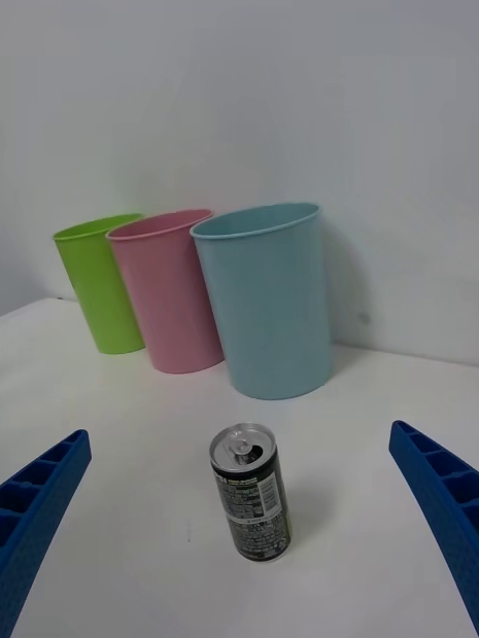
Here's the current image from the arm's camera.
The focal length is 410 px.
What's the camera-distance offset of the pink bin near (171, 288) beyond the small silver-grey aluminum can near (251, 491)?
274 mm

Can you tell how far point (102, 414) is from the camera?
566 mm

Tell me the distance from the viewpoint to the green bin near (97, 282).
676 mm

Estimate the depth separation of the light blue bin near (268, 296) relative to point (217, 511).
84 mm

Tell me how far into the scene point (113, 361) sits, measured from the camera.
706 mm

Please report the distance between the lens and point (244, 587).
309 mm

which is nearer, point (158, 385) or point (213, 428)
point (213, 428)

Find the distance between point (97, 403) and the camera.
591 mm

